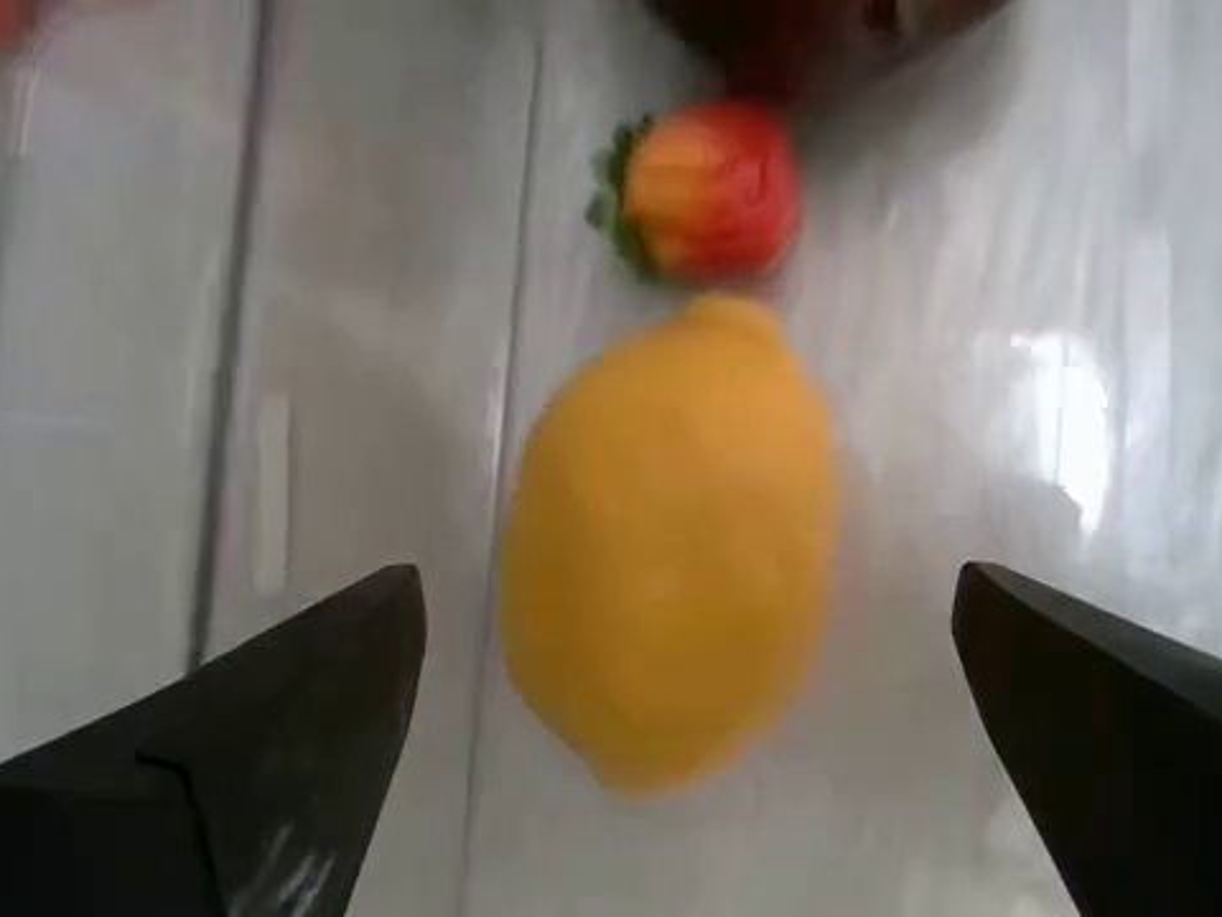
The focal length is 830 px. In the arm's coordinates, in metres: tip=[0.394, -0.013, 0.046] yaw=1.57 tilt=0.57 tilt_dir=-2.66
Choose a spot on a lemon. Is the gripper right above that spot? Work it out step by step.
Lemon: pixel (670, 533)
Spot straight below the gripper: (688, 607)
Error right in the picture ≈ -0.002 m
Error up in the picture ≈ 0.009 m
Picture right, in the arm's axes = (cos(yaw), sin(yaw)) = (cos(1.57), sin(1.57)) = (0.001, 1.000)
Picture up, in the arm's axes = (-sin(yaw), cos(yaw)) = (-1.000, 0.001)
Move = error right × picture right + error up × picture up = -0.002 × (0.001, 1.000) + 0.009 × (-1.000, 0.001) = (-0.009, -0.002) m
New position = tip + move = (0.394, -0.013) + (-0.009, -0.002) = (0.385, -0.015) m
Length of the move = √((-0.009)² + (-0.002)²) = 0.009 m
Lined up (within 0.02 m)? 0.009 < 0.02, so yes
